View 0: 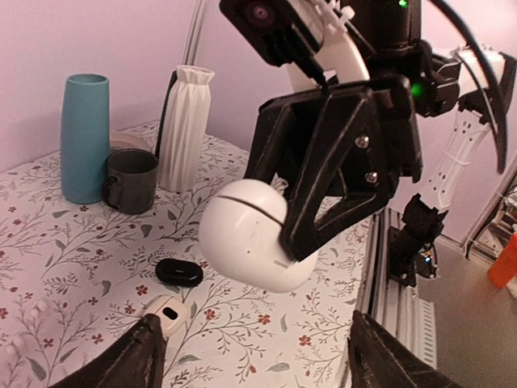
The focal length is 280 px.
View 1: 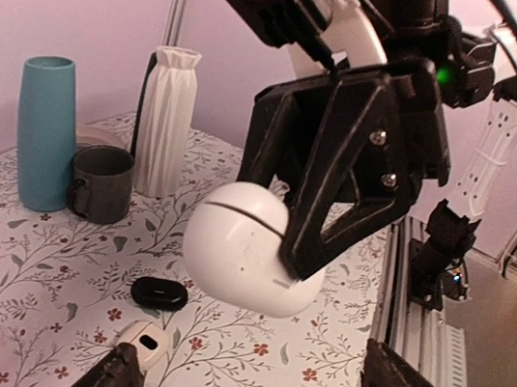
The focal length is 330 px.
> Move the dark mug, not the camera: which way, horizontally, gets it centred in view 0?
right
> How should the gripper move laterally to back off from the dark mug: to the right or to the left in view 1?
right
